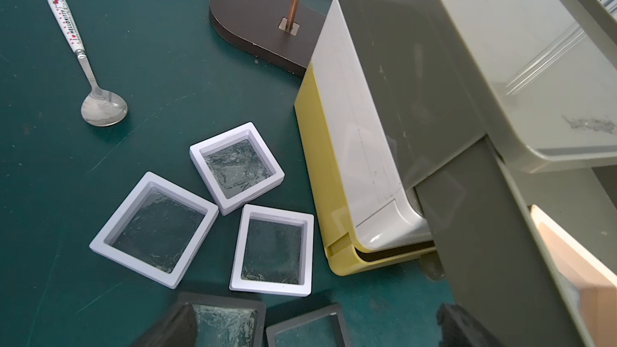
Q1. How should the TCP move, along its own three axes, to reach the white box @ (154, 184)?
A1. 14.3 cm to the left, 3.6 cm down, 14.8 cm forward

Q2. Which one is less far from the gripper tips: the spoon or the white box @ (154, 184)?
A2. white box

